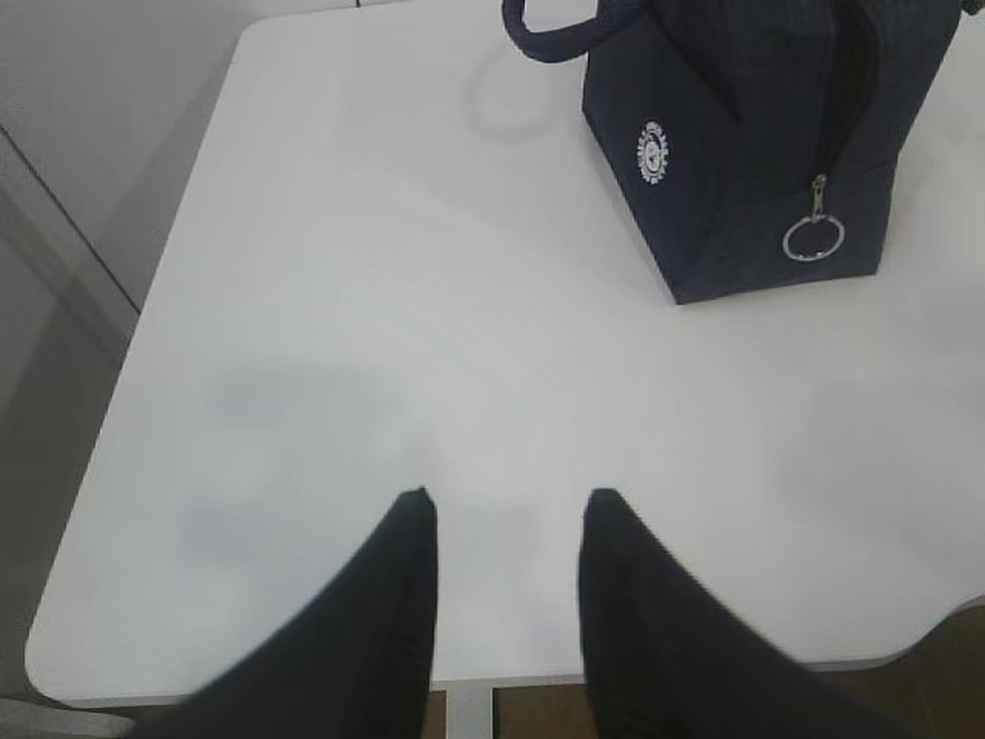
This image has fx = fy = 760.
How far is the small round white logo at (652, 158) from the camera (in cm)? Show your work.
Real size ≈ 3.4 cm
Edges: (652, 122), (652, 183)
Size in the image = 183 − 122 = 61 px
Depth = focal length × real size / size in the image = 760 × 3.4 / 61 = 42.4 cm
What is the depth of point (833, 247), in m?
0.40
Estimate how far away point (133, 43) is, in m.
0.72
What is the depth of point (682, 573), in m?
0.09
